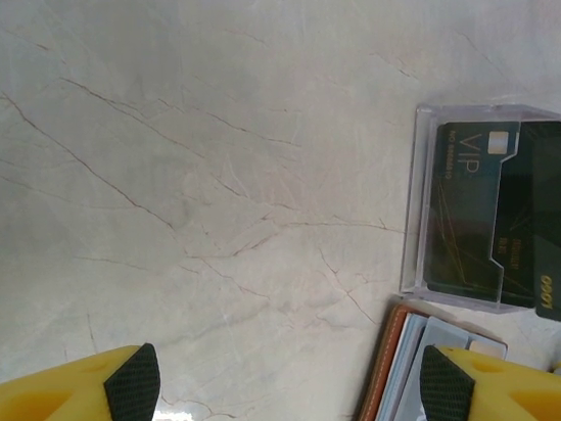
Query: Depth check: which is nearer the camera, pixel column 410, row 303 or pixel column 509, row 167?
A. pixel column 410, row 303
B. pixel column 509, row 167
Result: B
Query: Depth check: which is nearer the camera, pixel column 402, row 371 or pixel column 143, row 399?
A. pixel column 143, row 399
B. pixel column 402, row 371
Result: A
Query: Depth check: which is nearer the camera, pixel column 296, row 146 or pixel column 517, row 389?
A. pixel column 296, row 146
B. pixel column 517, row 389
Result: B
Query: How far is pixel column 220, row 373 from where the picture was taken?
A. 156 mm
B. 318 mm
C. 1318 mm
D. 648 mm
Result: A
Query: Pixel column 402, row 371 from pixel column 509, row 167, distance?
A. 215 mm
B. 65 mm
C. 118 mm
D. 36 mm
Result: C
